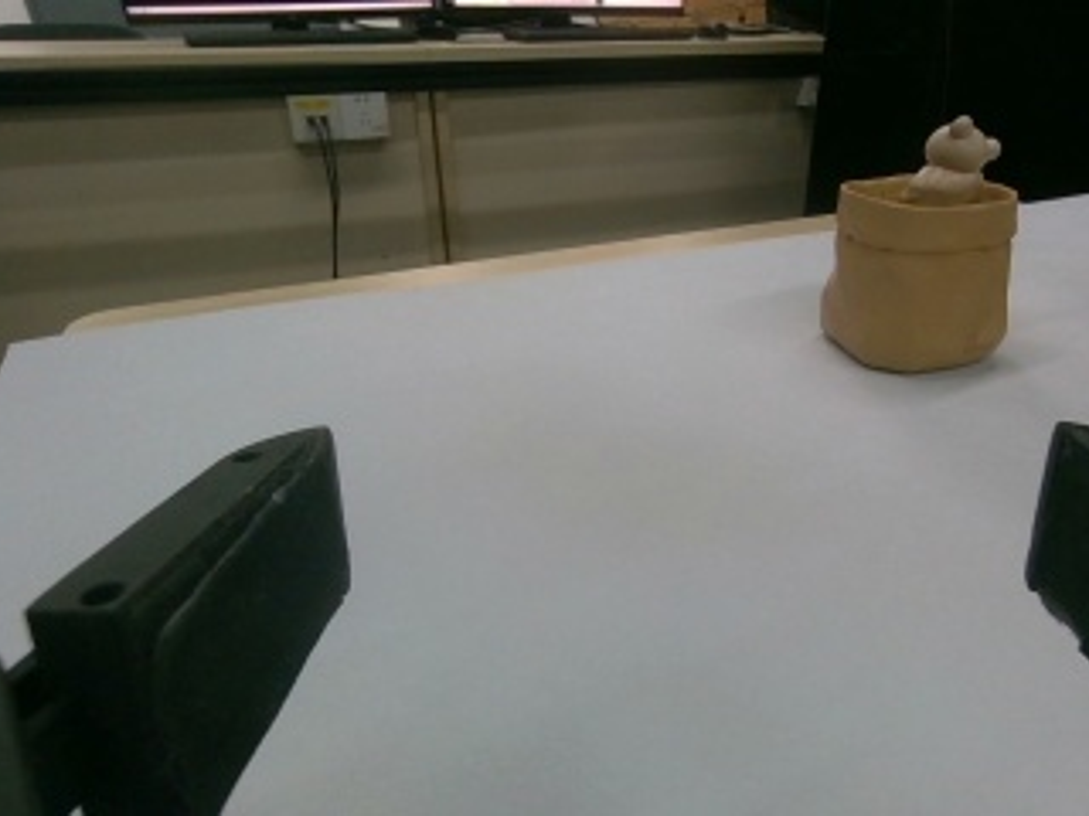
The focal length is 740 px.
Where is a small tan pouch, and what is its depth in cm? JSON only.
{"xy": [917, 273], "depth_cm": 31.7}
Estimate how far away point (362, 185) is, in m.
1.425
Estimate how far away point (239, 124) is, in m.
1.291
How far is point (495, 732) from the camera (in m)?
0.177
